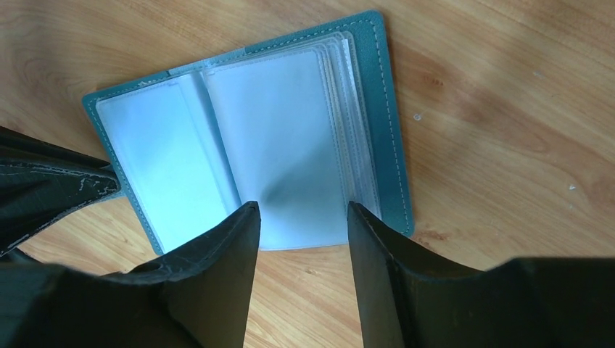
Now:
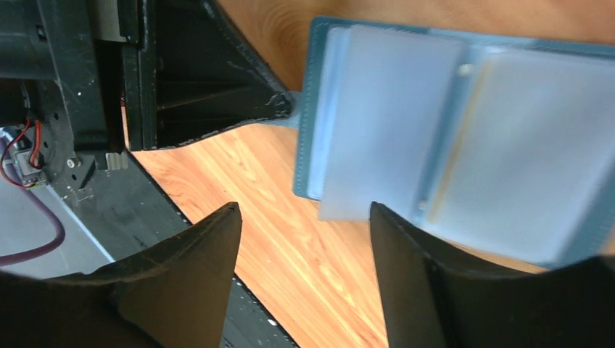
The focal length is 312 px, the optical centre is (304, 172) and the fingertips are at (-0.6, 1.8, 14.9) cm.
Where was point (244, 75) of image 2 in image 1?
[31, 176]
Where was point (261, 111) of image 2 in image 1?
[77, 197]
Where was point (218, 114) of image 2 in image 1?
[39, 214]
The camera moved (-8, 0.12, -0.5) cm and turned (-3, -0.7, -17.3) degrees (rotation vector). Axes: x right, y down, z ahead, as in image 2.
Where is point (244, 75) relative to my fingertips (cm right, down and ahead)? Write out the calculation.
In image 1: (31, 176)
Lens distortion: small
Without the rotation = (31, 176) rotated by (3, 0.7, 17.3) degrees = (49, 79)
Shift in x = 49 - 244 = -195 px
Pixels from centre = 49 - 304 = -255 px
Depth = (focal length · move right - pixels from centre · move ahead) / shift = (312 · (-8) - (-255) · (-0.5)) / (-195) = (-2496 - 127.5) / (-195) = -2623.5 / (-195) = 13.5 cm
Right of the camera = (x - centre x) · depth / focal length = (244 - 304) · 13.5 / 312 = -2.6 cm
Down from the camera = (y - centre y) · depth / focal length = (75 - 172) · 13.5 / 312 = -4.2 cm
From the fingertips = (right, down, depth) - fingertips = (-2.6, -4.2, 13.5) - (-0.6, 1.8, 14.9) = (-2.0, -6.0, -1.4) cm
Would the fingertips close on that exact spot? no
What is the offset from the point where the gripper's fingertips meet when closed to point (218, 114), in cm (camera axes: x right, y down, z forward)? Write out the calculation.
In image 1: (39, 214)
Lens distortion: small
Without the rotation = (39, 214) rotated by (3, 0.7, 17.3) degrees = (47, 118)
Shift in x = 47 - 218 = -171 px
Pixels from centre = 47 - 304 = -257 px
Depth = (focal length · move right - pixels from centre · move ahead) / shift = (312 · (-8) - (-257) · (-0.5)) / (-171) = (-2496 - 128.5) / (-171) = -2624.5 / (-171) = 15.3 cm
Right of the camera = (x - centre x) · depth / focal length = (218 - 304) · 15.3 / 312 = -4.2 cm
Down from the camera = (y - centre y) · depth / focal length = (114 - 172) · 15.3 / 312 = -2.8 cm
From the fingertips = (right, down, depth) - fingertips = (-4.2, -2.8, 15.3) - (-0.6, 1.8, 14.9) = (-3.6, -4.6, 0.4) cm
Would the fingertips close on that exact spot? no
